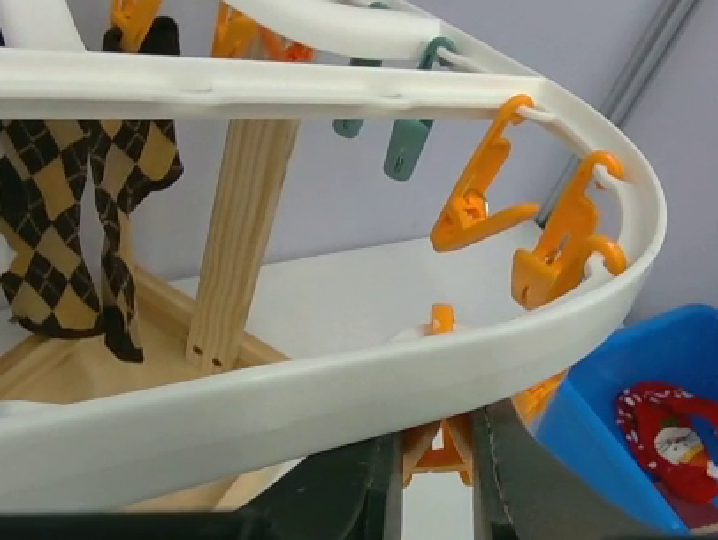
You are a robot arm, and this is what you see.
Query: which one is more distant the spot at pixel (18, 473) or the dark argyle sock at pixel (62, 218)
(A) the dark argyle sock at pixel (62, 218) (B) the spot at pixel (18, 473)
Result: A
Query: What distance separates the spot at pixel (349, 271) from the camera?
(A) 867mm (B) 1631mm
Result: A
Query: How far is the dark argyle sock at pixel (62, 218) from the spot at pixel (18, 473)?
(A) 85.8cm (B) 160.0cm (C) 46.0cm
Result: C
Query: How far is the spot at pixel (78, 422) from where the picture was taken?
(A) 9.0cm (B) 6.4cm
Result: A
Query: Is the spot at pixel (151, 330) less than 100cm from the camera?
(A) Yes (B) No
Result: A
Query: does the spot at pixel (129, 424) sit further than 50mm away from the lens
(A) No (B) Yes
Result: B
